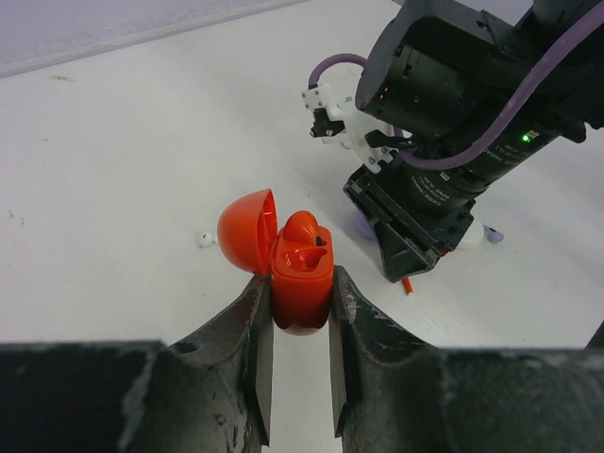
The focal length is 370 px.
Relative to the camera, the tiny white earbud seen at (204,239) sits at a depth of 38 cm.
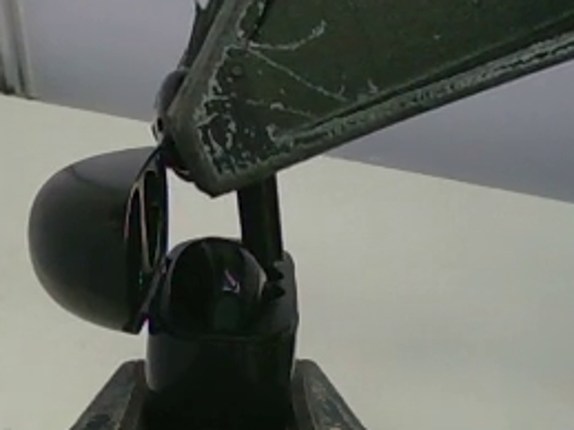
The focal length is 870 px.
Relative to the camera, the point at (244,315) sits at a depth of 12 cm.
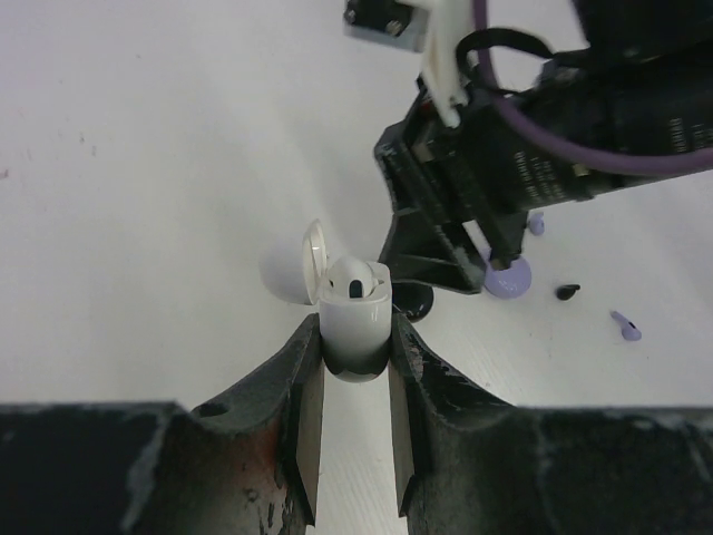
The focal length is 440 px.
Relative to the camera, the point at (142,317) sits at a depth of 30 cm.
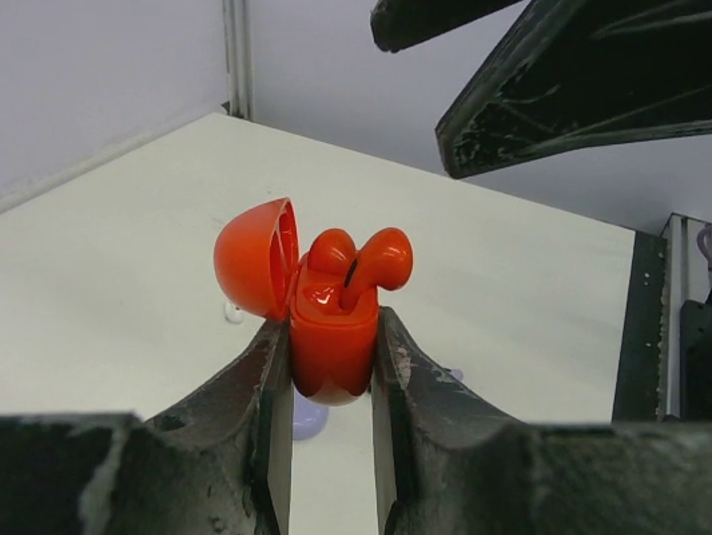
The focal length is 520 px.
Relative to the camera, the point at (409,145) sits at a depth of 86 cm.
